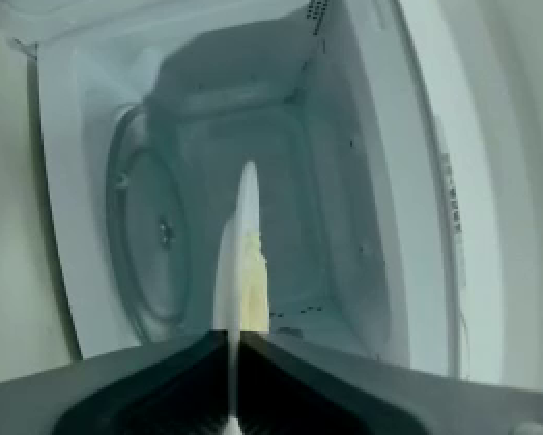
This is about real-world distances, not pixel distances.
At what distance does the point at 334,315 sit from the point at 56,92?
373mm

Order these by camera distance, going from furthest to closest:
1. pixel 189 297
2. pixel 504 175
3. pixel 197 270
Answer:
pixel 504 175 > pixel 197 270 > pixel 189 297

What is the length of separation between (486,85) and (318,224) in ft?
1.469

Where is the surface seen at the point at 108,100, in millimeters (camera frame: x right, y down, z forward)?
(-120, -86, 202)

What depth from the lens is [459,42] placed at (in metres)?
0.515

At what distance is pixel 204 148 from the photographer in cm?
43.0

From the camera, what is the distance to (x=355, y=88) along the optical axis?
7.63 inches

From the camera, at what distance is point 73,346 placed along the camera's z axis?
0.635 feet

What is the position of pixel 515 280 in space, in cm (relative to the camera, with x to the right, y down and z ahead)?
(48.1, 13.3, 54.7)

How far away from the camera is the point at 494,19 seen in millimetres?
511

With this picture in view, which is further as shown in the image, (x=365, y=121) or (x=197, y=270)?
(x=197, y=270)

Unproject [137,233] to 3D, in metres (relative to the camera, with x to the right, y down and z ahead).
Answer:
(-0.103, 0.013, 0.230)

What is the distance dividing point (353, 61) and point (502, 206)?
532mm

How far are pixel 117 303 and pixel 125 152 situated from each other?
0.113 meters

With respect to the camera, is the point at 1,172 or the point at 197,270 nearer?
the point at 1,172

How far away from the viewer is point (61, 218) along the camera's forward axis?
0.169m

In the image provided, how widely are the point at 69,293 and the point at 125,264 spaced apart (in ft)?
0.138

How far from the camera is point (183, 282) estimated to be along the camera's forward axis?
1.093ft

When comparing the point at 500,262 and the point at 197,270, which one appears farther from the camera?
the point at 500,262

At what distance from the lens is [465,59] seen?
517 millimetres

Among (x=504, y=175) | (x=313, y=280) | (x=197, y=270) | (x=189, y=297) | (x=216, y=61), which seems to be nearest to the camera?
(x=216, y=61)

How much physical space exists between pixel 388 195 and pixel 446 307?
78 millimetres

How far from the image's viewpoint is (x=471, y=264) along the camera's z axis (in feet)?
1.776
